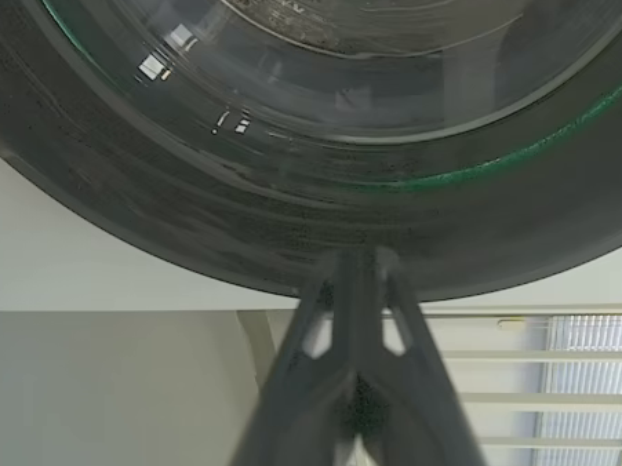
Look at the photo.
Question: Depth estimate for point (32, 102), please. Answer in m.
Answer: ~0.373 m.

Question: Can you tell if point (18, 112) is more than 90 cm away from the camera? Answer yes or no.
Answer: No.

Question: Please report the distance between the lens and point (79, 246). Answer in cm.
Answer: ~46.4 cm.

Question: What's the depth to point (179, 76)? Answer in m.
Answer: ~0.387 m.

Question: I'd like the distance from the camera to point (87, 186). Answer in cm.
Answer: ~40.4 cm.

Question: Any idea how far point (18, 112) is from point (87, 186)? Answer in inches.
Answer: ~2.2 in.

